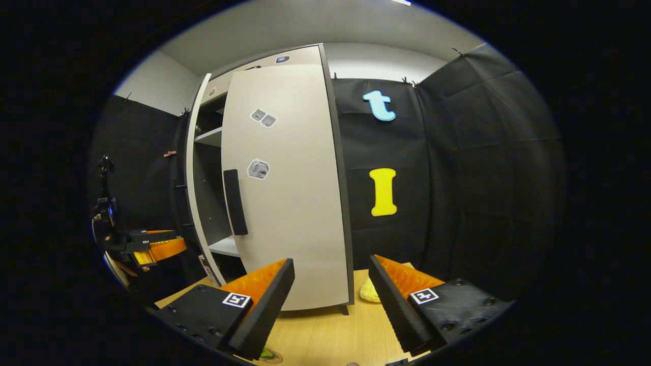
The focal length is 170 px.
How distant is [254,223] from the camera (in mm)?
343

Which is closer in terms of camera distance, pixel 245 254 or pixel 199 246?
pixel 245 254

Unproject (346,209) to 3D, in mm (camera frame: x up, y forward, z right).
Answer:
(-59, 365, 45)

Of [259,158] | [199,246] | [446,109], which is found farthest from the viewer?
[446,109]

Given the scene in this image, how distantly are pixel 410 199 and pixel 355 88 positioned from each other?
3.097 feet

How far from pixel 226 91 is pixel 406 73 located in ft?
4.979

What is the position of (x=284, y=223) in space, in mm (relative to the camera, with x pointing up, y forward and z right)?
(-93, 350, -94)

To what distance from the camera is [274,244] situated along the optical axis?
0.350 meters

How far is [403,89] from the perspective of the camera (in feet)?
3.098

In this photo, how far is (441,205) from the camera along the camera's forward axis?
32.06 inches

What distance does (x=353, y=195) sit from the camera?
884 millimetres

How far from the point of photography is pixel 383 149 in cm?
89.3

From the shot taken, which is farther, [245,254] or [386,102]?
[386,102]

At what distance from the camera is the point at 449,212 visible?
2.486 ft

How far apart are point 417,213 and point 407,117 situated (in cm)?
72.3

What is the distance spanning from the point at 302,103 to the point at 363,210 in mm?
715

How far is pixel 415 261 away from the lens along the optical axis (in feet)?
2.985

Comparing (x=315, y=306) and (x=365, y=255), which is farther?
(x=365, y=255)

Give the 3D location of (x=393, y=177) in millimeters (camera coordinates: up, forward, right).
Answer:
(65, 889, 394)

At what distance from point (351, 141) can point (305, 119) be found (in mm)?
593

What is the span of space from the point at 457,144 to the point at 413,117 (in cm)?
38.4

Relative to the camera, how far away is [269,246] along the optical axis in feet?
1.144

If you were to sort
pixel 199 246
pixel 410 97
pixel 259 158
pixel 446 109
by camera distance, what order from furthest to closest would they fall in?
pixel 410 97
pixel 446 109
pixel 199 246
pixel 259 158
